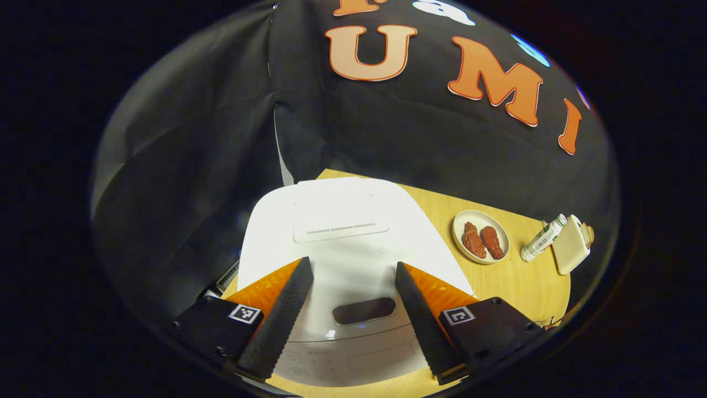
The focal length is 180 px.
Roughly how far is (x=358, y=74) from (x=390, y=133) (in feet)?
0.92

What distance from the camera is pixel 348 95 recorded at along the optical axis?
0.54 metres

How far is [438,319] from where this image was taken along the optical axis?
2.65 inches

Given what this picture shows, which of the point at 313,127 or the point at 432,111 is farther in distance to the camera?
the point at 313,127

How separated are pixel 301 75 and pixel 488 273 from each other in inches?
38.82

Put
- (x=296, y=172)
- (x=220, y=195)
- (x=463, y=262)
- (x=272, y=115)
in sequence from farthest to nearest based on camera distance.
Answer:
(x=296, y=172), (x=272, y=115), (x=220, y=195), (x=463, y=262)

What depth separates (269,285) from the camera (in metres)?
0.10

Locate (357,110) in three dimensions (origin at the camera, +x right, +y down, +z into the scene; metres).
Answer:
(0.011, -0.376, 0.571)

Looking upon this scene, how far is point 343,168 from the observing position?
2.613 ft

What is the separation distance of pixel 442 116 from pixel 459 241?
44.2 cm

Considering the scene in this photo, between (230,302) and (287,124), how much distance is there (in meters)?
0.82

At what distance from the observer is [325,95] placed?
572mm

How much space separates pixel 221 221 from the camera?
0.58 m

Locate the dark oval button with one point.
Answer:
(364,310)

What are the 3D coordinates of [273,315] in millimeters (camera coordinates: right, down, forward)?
(-46, 73, 71)

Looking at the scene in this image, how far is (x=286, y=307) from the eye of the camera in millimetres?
88

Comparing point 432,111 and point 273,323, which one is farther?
point 432,111

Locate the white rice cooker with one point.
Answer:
(336, 232)

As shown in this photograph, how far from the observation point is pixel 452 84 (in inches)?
14.63
